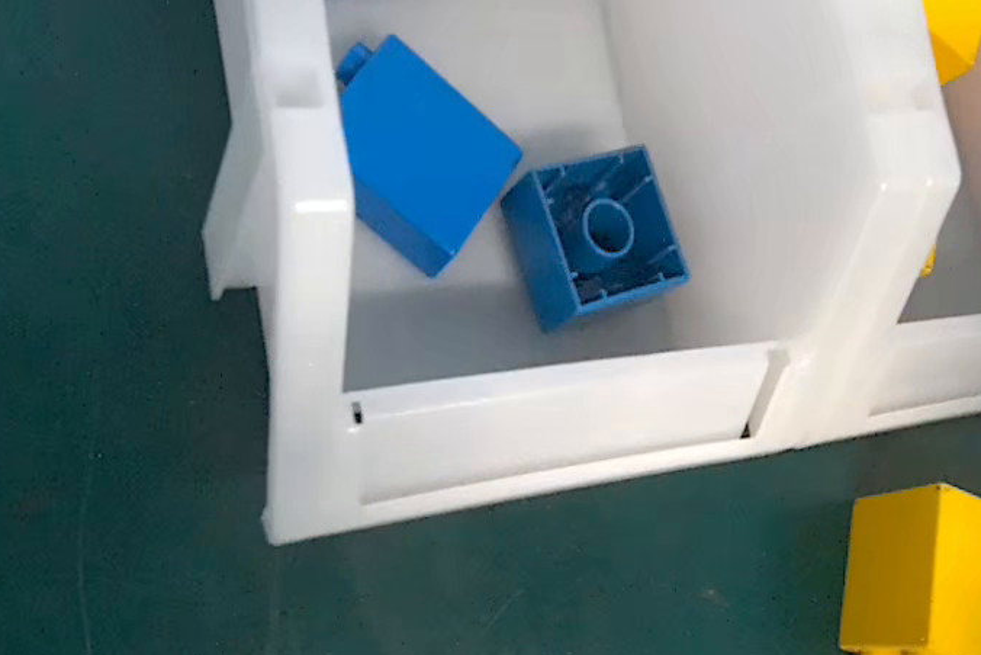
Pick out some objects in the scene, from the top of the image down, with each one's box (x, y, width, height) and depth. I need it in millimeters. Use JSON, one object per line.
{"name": "blue toy block", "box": [337, 36, 184, 240], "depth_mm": 209}
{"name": "blue toy block", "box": [504, 147, 184, 184], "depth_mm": 217}

